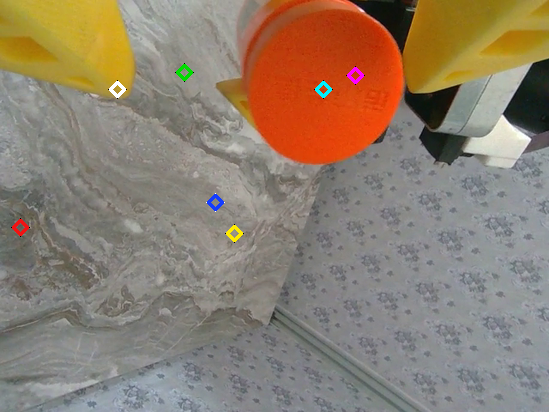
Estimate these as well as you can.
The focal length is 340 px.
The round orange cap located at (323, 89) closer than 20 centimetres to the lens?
Yes.
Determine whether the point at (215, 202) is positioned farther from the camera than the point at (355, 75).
Yes.
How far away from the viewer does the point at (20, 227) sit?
It's roughly 34.6 centimetres from the lens.
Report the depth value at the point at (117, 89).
The point at (117, 89) sits about 8.5 centimetres away.
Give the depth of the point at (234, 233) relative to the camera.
Maybe 61.2 centimetres.
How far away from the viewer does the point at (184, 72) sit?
The depth is 42.2 centimetres.
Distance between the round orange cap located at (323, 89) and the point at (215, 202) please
~46.4 centimetres
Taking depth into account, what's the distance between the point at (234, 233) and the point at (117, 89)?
My estimate is 53.4 centimetres.
